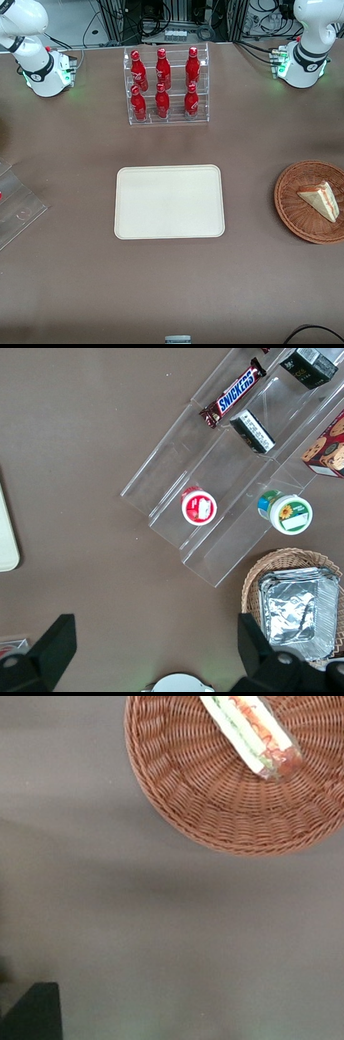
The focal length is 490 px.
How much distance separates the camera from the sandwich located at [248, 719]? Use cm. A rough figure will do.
48 cm or so.

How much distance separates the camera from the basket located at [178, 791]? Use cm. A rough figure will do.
59 cm or so.

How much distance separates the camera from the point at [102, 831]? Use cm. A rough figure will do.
65 cm or so.

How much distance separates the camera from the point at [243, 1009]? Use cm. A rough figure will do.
71 cm or so.

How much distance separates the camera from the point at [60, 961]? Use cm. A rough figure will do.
72 cm or so.

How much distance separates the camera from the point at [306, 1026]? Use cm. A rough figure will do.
71 cm or so.

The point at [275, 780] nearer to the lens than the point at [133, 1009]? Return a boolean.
True

